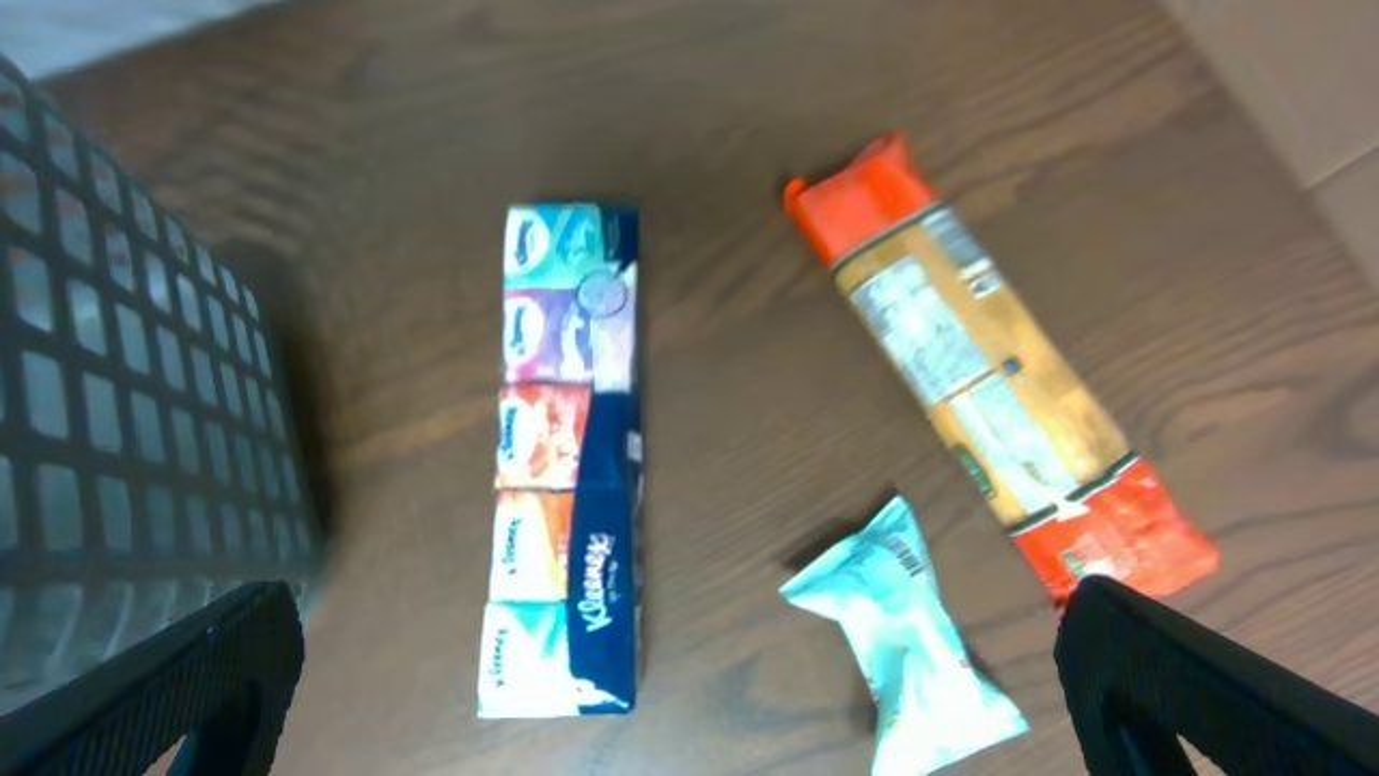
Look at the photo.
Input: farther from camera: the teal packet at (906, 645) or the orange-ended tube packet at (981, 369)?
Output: Probably the orange-ended tube packet.
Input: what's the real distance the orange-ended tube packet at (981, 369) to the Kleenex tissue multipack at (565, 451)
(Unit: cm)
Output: About 23.3 cm, straight-line.
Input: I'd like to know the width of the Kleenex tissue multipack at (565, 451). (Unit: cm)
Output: Somewhere near 7.5 cm.
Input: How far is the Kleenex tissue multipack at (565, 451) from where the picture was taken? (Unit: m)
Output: 0.350 m.
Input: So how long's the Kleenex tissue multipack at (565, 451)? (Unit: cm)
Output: It's 26.4 cm long.
